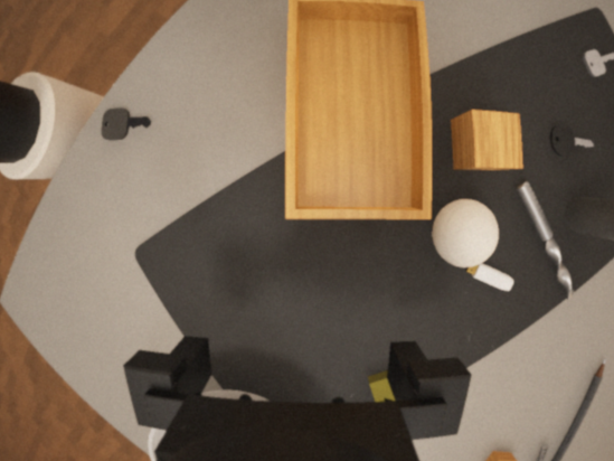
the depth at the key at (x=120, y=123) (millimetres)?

From the lens, the key at (x=120, y=123) is about 217 millimeters away.

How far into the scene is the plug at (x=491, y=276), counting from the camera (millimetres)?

The plug at (x=491, y=276) has a depth from the camera of 217 millimeters.

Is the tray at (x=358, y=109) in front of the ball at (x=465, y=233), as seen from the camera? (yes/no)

No.

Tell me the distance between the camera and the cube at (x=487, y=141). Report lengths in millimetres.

In camera coordinates, the cube at (x=487, y=141) has a depth of 178 millimeters.

